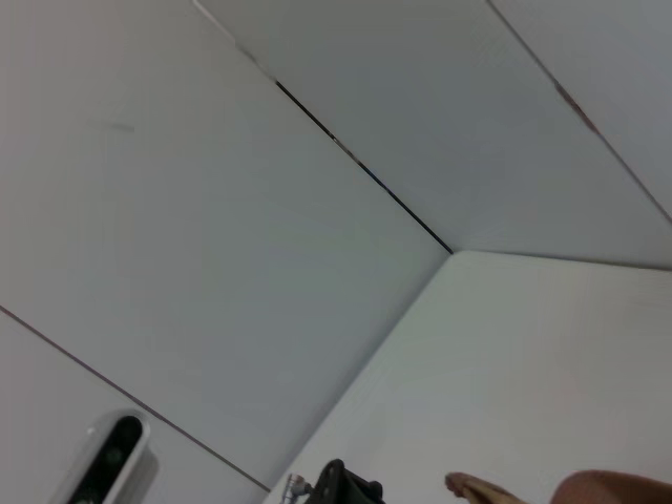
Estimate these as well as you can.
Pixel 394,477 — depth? The depth is 0.647 m.
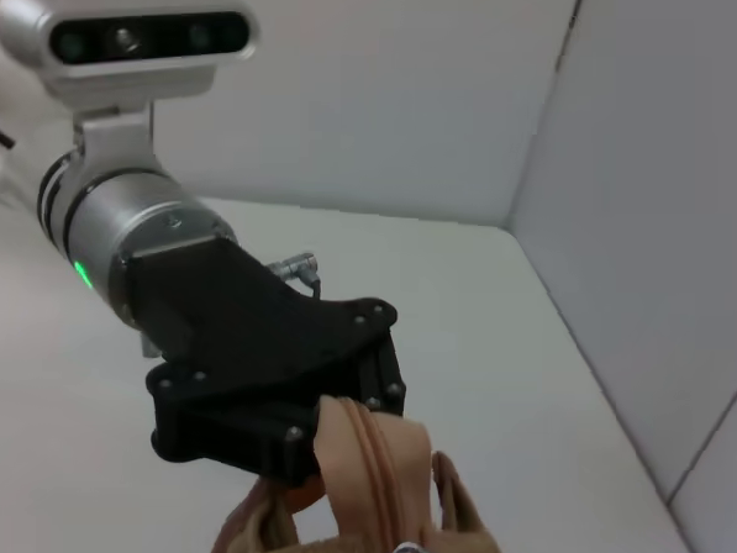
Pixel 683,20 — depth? The depth is 0.573 m.
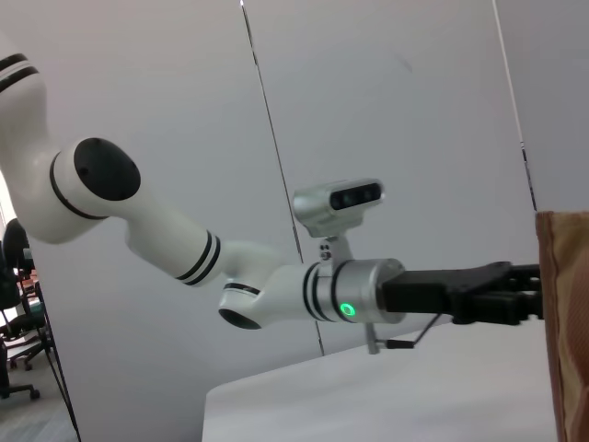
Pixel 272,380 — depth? The depth is 0.820 m.
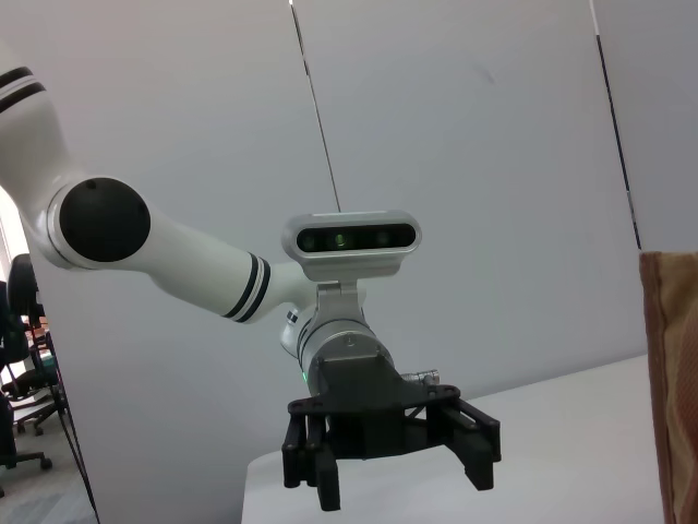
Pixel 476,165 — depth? The depth is 0.896 m.
